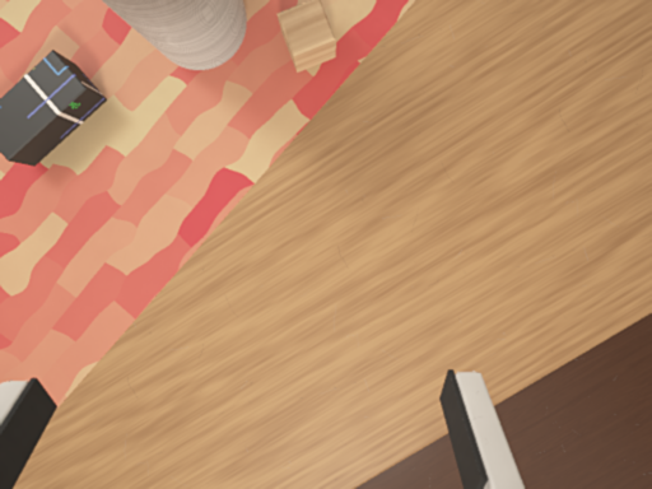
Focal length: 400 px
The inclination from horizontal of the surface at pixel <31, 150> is 90°.
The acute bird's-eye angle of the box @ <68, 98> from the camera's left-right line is 41°.
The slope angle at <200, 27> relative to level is 87°.
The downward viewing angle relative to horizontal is 87°.
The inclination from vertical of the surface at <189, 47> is 3°.
